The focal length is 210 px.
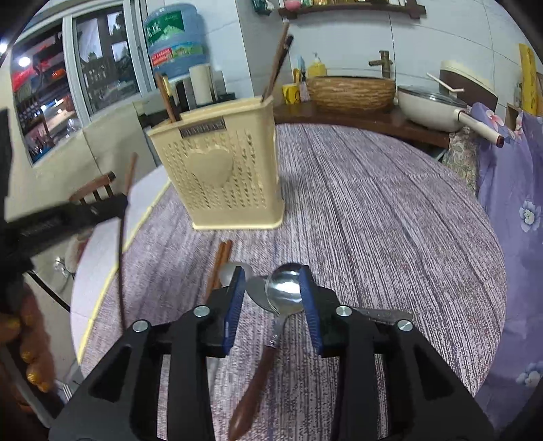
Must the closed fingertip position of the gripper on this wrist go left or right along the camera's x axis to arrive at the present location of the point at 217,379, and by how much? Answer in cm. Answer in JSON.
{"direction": "left", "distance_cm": 4.8}

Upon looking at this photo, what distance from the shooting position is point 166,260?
25.5 cm

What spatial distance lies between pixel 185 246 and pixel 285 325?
0.175 m

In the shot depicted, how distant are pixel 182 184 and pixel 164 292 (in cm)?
13.4

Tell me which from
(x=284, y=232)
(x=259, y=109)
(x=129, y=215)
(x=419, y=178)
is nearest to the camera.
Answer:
(x=259, y=109)

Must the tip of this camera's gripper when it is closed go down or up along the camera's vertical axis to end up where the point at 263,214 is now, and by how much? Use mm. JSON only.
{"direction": "up", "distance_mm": 42}

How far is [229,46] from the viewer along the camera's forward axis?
68.1 centimetres

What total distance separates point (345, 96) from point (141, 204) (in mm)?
709

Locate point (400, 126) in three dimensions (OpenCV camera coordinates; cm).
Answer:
(42.5, -30.7, 54.4)

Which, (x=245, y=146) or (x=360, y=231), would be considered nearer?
(x=245, y=146)

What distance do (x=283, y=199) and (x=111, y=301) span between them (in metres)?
0.298

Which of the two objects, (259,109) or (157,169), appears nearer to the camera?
(259,109)

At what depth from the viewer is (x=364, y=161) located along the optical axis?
1.238 ft

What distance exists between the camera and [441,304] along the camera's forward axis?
5.69 inches

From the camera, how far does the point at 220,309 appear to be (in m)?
0.081

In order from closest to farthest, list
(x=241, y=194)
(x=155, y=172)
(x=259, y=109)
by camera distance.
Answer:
(x=259, y=109) < (x=241, y=194) < (x=155, y=172)

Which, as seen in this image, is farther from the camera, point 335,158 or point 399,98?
point 399,98

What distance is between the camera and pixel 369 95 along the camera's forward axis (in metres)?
0.581

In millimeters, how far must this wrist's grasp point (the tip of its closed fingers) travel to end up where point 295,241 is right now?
123

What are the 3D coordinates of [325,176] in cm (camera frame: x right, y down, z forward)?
(9.2, -7.4, 35.0)

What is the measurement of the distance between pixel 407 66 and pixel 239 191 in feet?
3.575

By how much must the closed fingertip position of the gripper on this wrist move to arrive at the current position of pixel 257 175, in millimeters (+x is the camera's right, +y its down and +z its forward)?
(-17, -84, 94)

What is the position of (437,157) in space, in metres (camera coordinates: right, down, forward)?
(0.571, -0.212, 0.528)

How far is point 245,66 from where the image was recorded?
73.2 cm

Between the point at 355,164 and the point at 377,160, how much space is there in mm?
56

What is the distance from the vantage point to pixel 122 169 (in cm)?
81.9

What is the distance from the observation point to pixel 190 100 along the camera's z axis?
0.712 m
